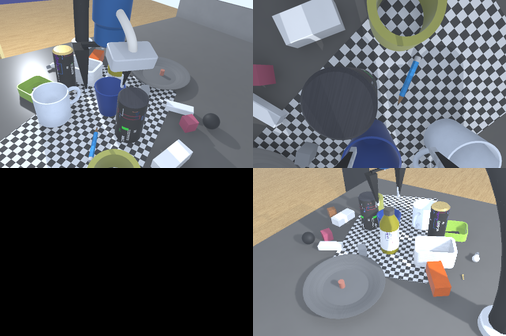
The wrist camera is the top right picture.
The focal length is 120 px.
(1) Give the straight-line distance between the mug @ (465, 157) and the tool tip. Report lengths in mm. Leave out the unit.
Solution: 180
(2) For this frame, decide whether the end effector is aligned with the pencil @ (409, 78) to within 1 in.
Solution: no
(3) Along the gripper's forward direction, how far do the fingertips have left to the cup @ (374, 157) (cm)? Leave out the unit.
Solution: 7.1
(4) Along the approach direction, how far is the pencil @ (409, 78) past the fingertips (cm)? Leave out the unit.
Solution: 9.8
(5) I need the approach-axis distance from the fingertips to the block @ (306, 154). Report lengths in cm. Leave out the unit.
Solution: 7.0
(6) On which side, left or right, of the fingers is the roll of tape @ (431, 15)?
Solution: right
